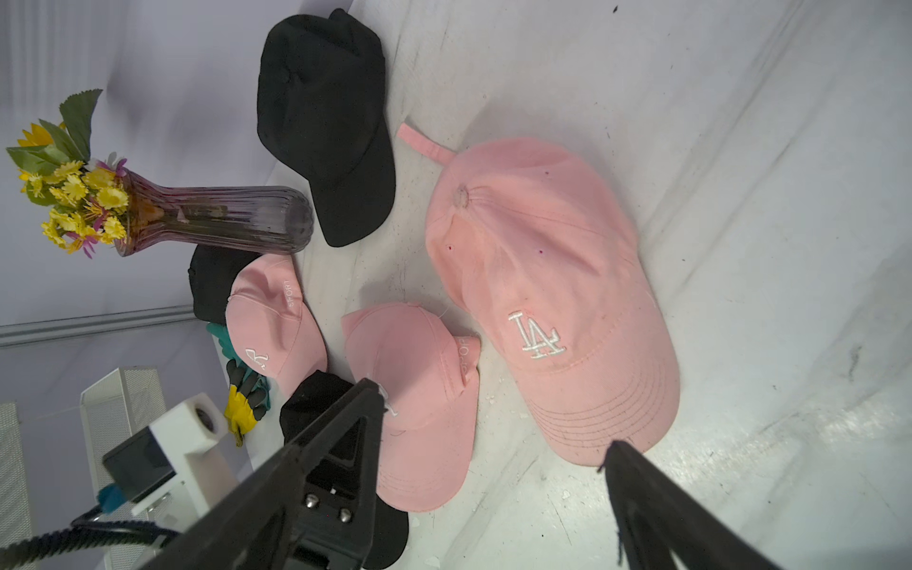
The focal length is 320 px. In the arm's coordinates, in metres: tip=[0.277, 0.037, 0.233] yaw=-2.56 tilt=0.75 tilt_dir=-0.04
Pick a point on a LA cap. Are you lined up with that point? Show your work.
LA cap: pixel (542, 276)
Where the gripper would land if lowered straight down: (594, 344)
Error right in the picture ≈ -0.028 m
Error up in the picture ≈ 0.046 m
Picture right, in the arm's axes = (cos(yaw), sin(yaw)) = (cos(-2.56), sin(-2.56)) = (-0.836, -0.549)
Picture up, in the arm's axes = (-sin(yaw), cos(yaw)) = (0.549, -0.836)
Move = error right × picture right + error up × picture up = -0.028 × (-0.836, -0.549) + 0.046 × (0.549, -0.836) = (0.049, -0.023) m
Goal = tip + move = (0.277, 0.037) + (0.049, -0.023) = (0.326, 0.014) m
Distance to move = √(0.049² + (-0.023)²) = 0.054 m
Lined up (within 0.02 m)? 0.054 ≥ 0.02, so no
